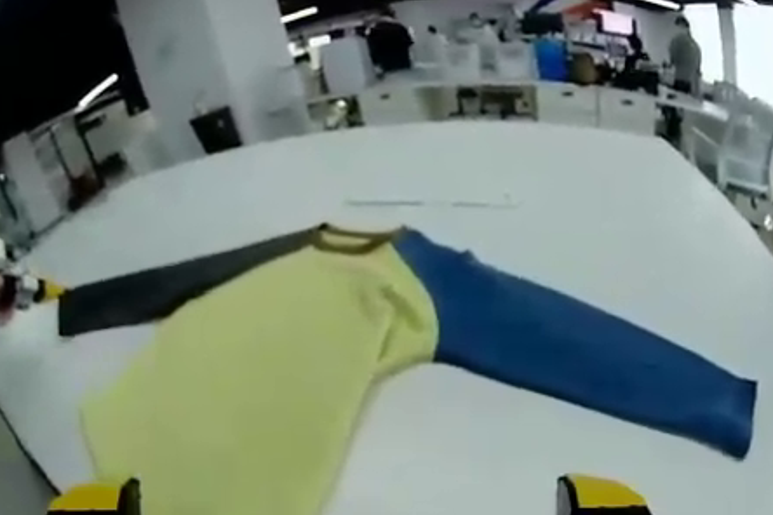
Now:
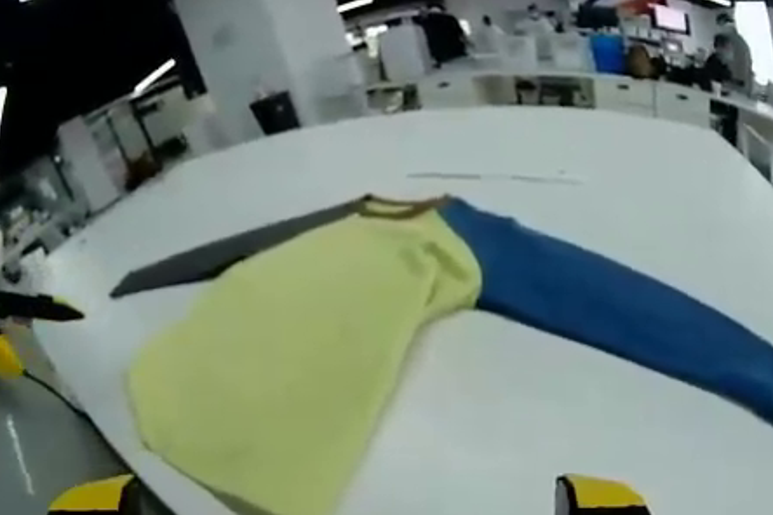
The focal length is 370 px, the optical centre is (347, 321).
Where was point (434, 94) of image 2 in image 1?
[375, 107]
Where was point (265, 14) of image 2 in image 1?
[210, 27]
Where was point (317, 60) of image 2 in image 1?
[259, 72]
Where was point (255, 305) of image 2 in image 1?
[203, 351]
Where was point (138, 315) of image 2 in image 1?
[89, 354]
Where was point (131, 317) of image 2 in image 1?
[82, 355]
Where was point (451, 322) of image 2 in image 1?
[408, 376]
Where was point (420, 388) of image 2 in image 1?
[377, 442]
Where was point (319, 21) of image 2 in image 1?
[262, 33]
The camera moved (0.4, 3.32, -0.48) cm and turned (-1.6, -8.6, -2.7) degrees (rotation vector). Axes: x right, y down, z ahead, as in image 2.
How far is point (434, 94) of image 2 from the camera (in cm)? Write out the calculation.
Match in image 1: (375, 107)
Lens distortion: too large to triangulate
Depth ~ 206.6 cm
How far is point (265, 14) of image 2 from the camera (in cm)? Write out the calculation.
Match in image 1: (210, 27)
Lens distortion: too large to triangulate
Depth ~ 210.0 cm
